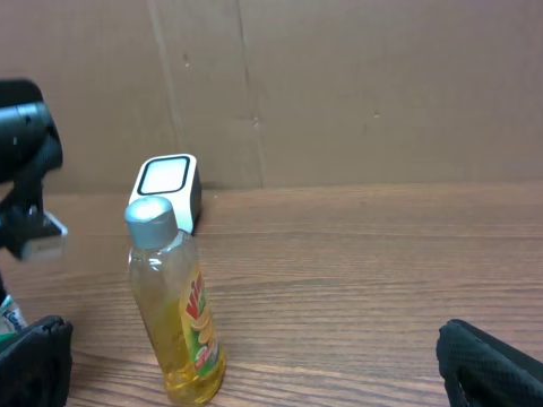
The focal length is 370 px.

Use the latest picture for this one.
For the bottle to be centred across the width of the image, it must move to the right.
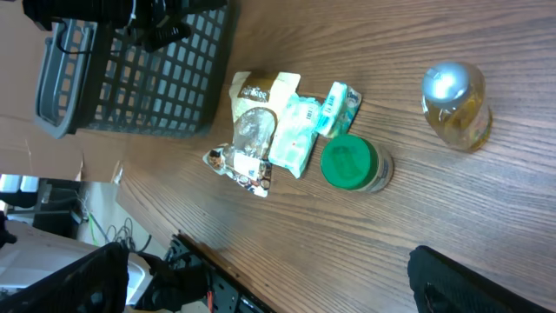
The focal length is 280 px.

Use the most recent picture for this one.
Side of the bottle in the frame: right.
